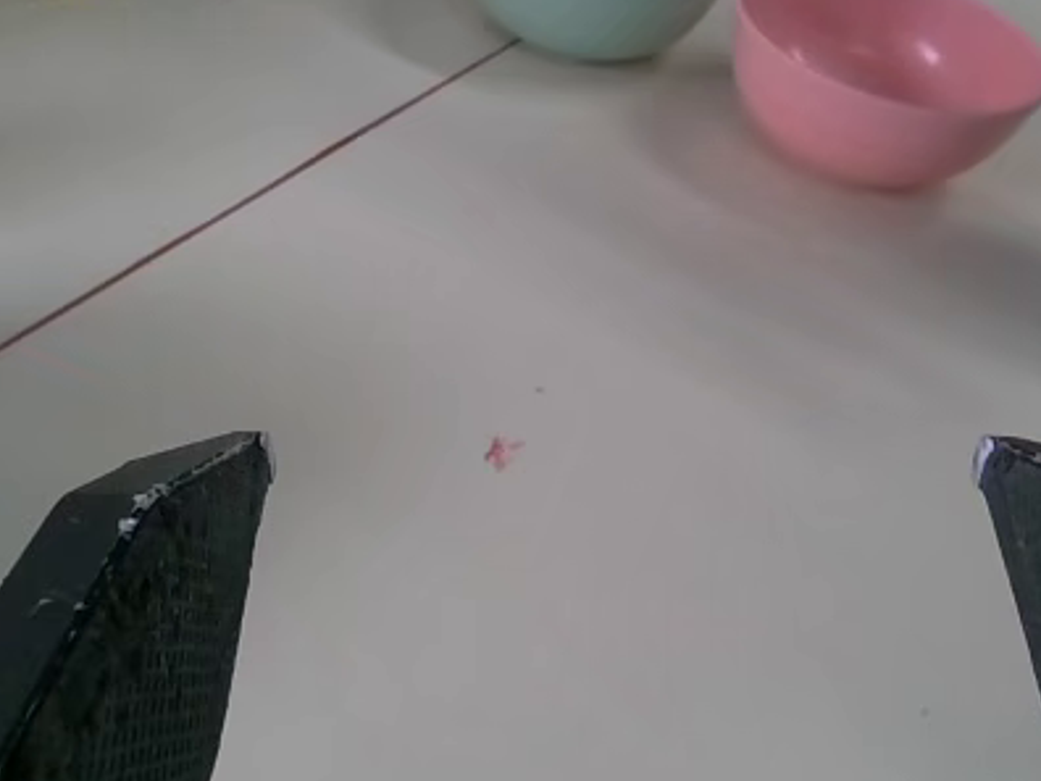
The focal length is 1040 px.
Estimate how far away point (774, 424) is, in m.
0.311
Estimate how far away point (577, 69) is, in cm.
44.8
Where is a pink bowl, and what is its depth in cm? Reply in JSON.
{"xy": [889, 64], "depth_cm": 44.8}
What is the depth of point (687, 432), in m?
0.301
